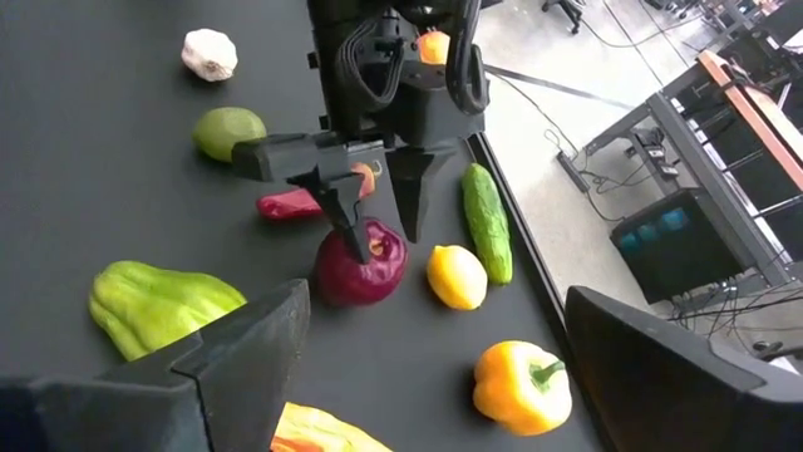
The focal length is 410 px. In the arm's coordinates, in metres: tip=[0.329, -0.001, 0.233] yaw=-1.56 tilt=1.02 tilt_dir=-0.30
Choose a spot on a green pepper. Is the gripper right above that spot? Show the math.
Green pepper: at (154, 303)
Going straight down, the gripper lands at: (269, 421)
Offset right in the picture ≈ -0.090 m
Offset up in the picture ≈ 0.053 m
Picture right, in the arm's axes = (cos(yaw), sin(yaw)) = (cos(-1.56), sin(-1.56)) = (0.011, -1.000)
Picture up, in the arm's axes = (-sin(yaw), cos(yaw)) = (1.000, 0.011)
Move = offset right × picture right + offset up × picture up = -0.090 × (0.011, -1.000) + 0.053 × (1.000, 0.011) = (0.052, 0.091) m
New position = tip + move = (0.329, -0.001) + (0.052, 0.091) = (0.381, 0.090) m
Length of the move = √(0.052² + 0.091²) = 0.105 m
Lined up (within 0.02 m)? 0.105 ≥ 0.02, so no
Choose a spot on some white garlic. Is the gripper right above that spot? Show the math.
White garlic: at (210, 50)
Going straight down, the gripper lands at: (269, 421)
Offset right in the picture ≈ -0.121 m
Offset up in the picture ≈ 0.304 m
Picture right, in the arm's axes = (cos(yaw), sin(yaw)) = (cos(-1.56), sin(-1.56)) = (0.011, -1.000)
Picture up, in the arm's axes = (-sin(yaw), cos(yaw)) = (1.000, 0.011)
Move = offset right × picture right + offset up × picture up = -0.121 × (0.011, -1.000) + 0.304 × (1.000, 0.011) = (0.303, 0.124) m
New position = tip + move = (0.329, -0.001) + (0.303, 0.124) = (0.632, 0.123) m
Length of the move = √(0.303² + 0.124²) = 0.327 m
Lined up (within 0.02 m)? 0.327 ≥ 0.02, so no
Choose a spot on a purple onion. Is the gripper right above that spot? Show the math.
Purple onion: at (355, 284)
Going straight down, the gripper lands at: (269, 421)
Offset right in the picture ≈ 0.036 m
Offset up in the picture ≈ 0.091 m
Picture right, in the arm's axes = (cos(yaw), sin(yaw)) = (cos(-1.56), sin(-1.56)) = (0.011, -1.000)
Picture up, in the arm's axes = (-sin(yaw), cos(yaw)) = (1.000, 0.011)
Move = offset right × picture right + offset up × picture up = 0.036 × (0.011, -1.000) + 0.091 × (1.000, 0.011) = (0.091, -0.035) m
New position = tip + move = (0.329, -0.001) + (0.091, -0.035) = (0.420, -0.036) m
Length of the move = √(0.091² + (-0.035)²) = 0.097 m
Lined up (within 0.02 m)? 0.097 ≥ 0.02, so no
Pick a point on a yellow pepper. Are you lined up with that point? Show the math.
Yellow pepper: at (522, 396)
Going straight down, the gripper lands at: (269, 421)
Offset right in the picture ≈ 0.189 m
Offset up in the picture ≈ 0.024 m
Picture right, in the arm's axes = (cos(yaw), sin(yaw)) = (cos(-1.56), sin(-1.56)) = (0.011, -1.000)
Picture up, in the arm's axes = (-sin(yaw), cos(yaw)) = (1.000, 0.011)
Move = offset right × picture right + offset up × picture up = 0.189 × (0.011, -1.000) + 0.024 × (1.000, 0.011) = (0.026, -0.189) m
New position = tip + move = (0.329, -0.001) + (0.026, -0.189) = (0.355, -0.190) m
Length of the move = √(0.026² + (-0.189)²) = 0.191 m
Lined up (within 0.02 m)? 0.191 ≥ 0.02, so no
